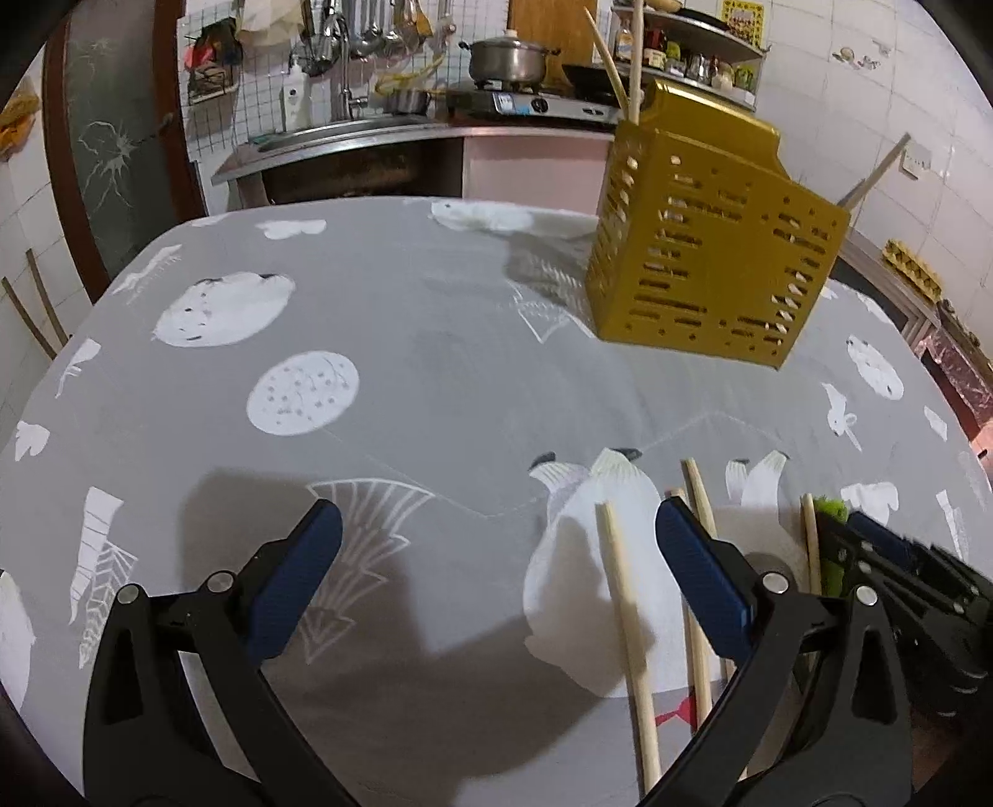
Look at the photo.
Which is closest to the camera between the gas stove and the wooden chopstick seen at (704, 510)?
the wooden chopstick
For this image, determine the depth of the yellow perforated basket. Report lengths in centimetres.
17.5 centimetres
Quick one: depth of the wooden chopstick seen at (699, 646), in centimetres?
10.7 centimetres
